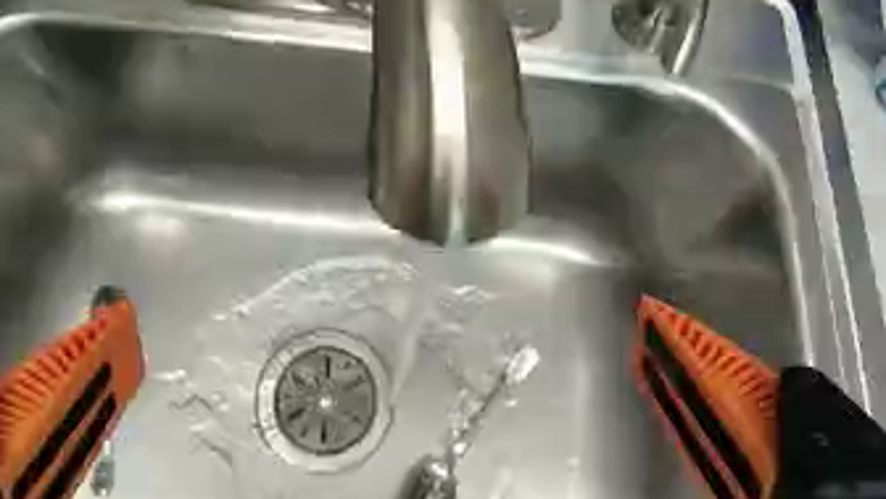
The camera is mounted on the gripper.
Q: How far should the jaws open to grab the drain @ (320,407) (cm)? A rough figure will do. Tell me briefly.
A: From the image, the width of the drain @ (320,407) is estimated at 11 centimeters.
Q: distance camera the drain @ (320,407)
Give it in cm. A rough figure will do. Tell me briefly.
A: Looking through the camera, the drain @ (320,407) is about 53 centimeters away.
